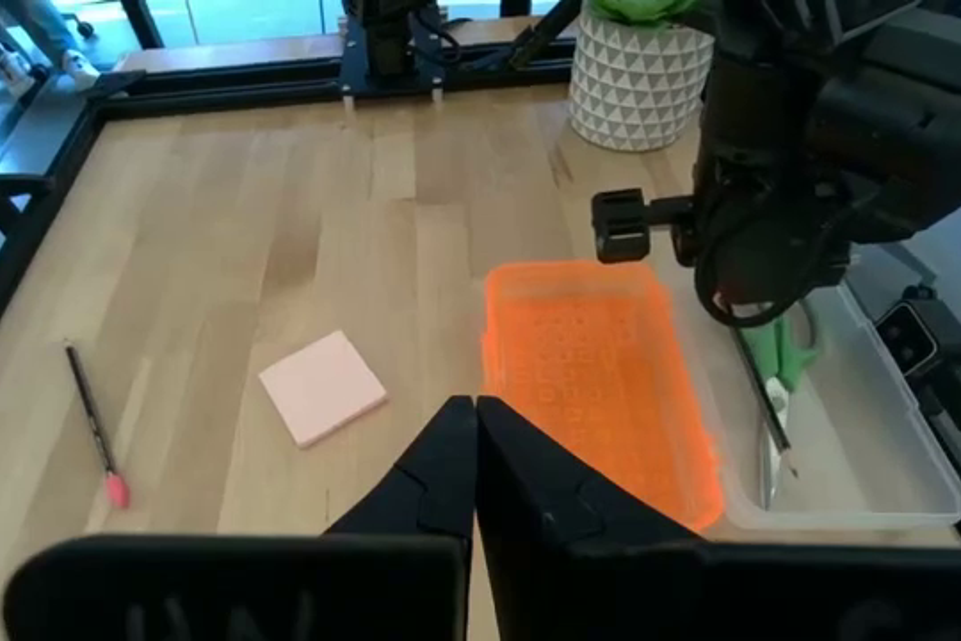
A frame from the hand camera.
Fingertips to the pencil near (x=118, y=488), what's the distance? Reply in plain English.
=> Distance from the claw tips to the pencil near (x=118, y=488) is estimated at 38.4 cm.
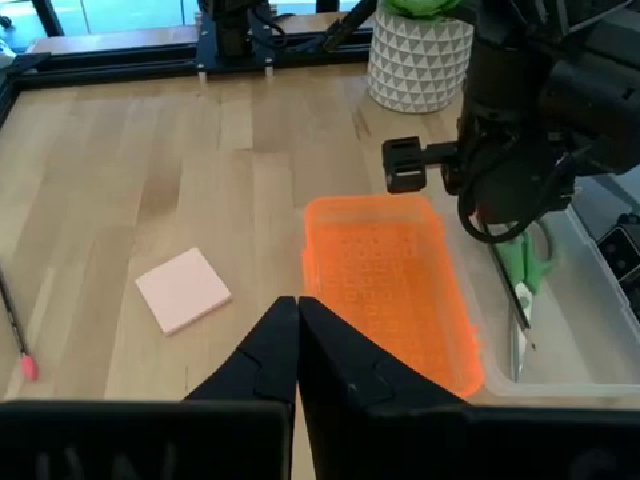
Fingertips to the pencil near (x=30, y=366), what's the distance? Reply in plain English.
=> Distance from the claw tips to the pencil near (x=30, y=366) is estimated at 38.4 cm.
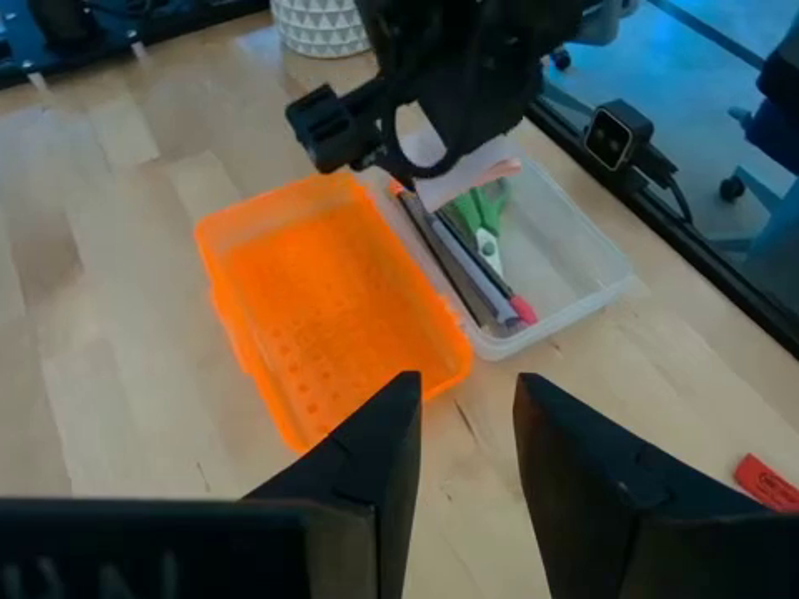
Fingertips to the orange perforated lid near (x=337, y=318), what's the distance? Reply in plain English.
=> Distance from the claw tips to the orange perforated lid near (x=337, y=318) is estimated at 30.3 cm.
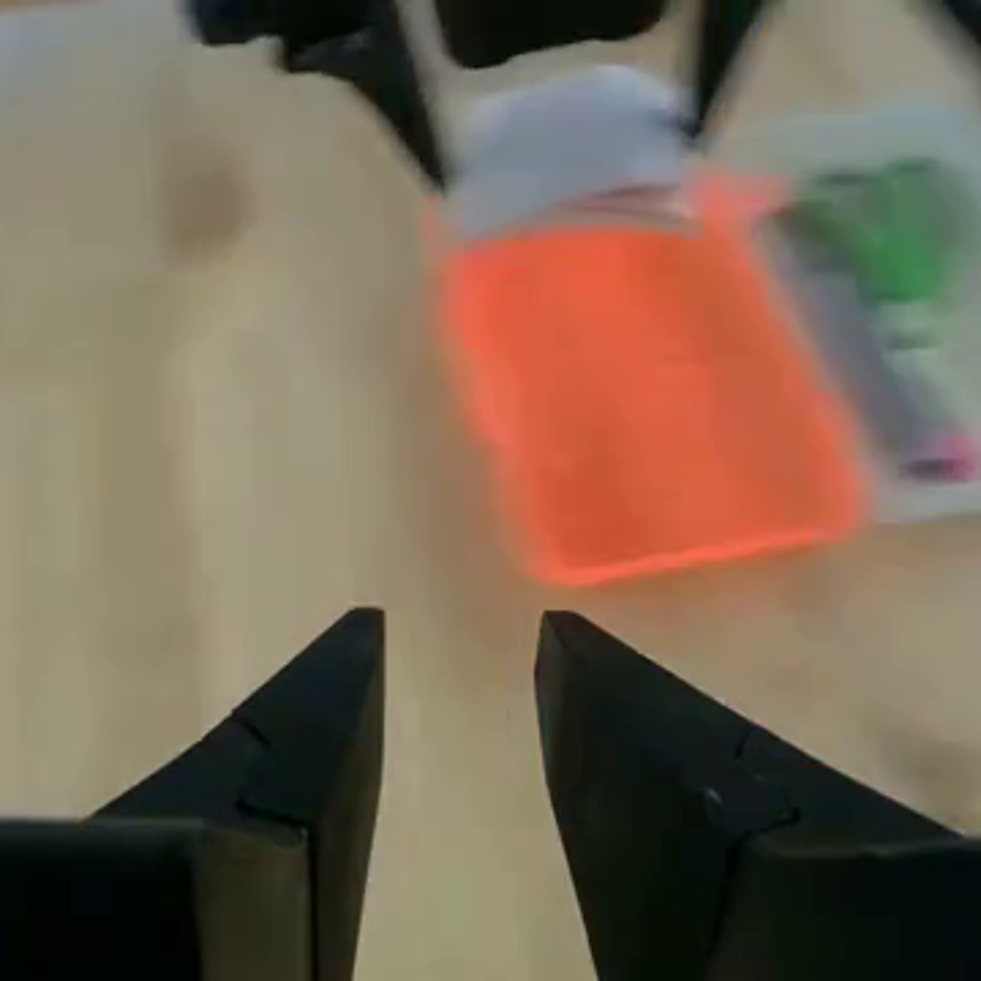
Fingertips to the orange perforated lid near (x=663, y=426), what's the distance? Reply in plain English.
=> Distance from the claw tips to the orange perforated lid near (x=663, y=426) is estimated at 30.9 cm.
